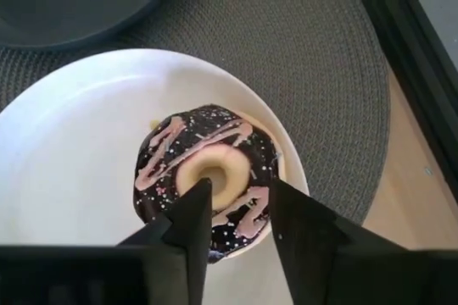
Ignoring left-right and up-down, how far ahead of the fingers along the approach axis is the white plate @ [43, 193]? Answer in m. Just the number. 0.052
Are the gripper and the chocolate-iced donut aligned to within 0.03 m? Yes.
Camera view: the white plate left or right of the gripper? left
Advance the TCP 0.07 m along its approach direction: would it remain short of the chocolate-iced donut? No.
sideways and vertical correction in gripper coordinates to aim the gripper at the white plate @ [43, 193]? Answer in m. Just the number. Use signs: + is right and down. (-0.115, 0.027)
